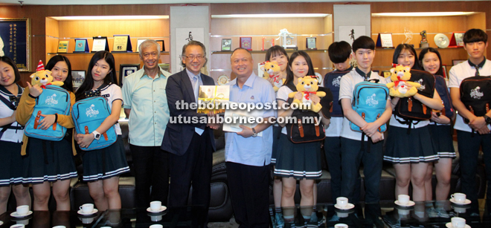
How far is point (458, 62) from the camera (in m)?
5.28
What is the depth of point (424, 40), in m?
5.18
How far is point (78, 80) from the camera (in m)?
5.20
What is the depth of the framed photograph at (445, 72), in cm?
527.0
